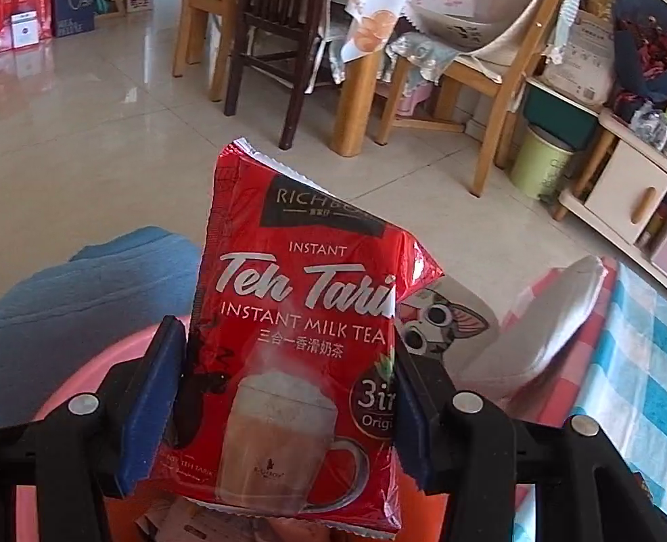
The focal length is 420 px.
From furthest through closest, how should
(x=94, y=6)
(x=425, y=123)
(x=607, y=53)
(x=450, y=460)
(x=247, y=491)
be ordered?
1. (x=94, y=6)
2. (x=425, y=123)
3. (x=607, y=53)
4. (x=247, y=491)
5. (x=450, y=460)

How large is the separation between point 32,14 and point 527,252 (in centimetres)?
285.1

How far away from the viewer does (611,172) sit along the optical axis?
3.865ft

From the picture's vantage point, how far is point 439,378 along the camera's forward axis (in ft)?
0.306

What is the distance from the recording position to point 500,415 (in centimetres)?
7.9

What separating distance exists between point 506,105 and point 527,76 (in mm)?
298

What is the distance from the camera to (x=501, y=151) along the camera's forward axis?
1.588 meters

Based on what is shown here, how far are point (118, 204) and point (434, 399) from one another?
1.103 metres

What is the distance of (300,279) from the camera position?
10.5cm

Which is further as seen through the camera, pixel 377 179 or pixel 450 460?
pixel 377 179

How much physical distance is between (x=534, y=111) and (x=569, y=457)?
1610 mm

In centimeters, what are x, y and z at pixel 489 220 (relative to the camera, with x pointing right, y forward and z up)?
(52.2, 130.5, 15.5)

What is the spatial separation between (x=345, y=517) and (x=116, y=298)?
0.233 m

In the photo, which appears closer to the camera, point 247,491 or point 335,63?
point 247,491

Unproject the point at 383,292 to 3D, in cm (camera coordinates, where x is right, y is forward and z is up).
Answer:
(1.2, 9.9, -0.5)

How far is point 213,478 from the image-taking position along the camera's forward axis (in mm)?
95

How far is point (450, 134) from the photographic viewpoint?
1.737 meters

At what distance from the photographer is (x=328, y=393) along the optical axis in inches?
3.82

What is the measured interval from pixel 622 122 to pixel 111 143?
1740 mm

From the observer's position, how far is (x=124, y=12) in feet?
7.893

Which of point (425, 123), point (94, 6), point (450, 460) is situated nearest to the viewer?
point (450, 460)

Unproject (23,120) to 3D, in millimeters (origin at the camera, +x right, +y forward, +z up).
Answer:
(-1179, 1182, 550)

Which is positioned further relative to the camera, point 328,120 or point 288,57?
point 328,120
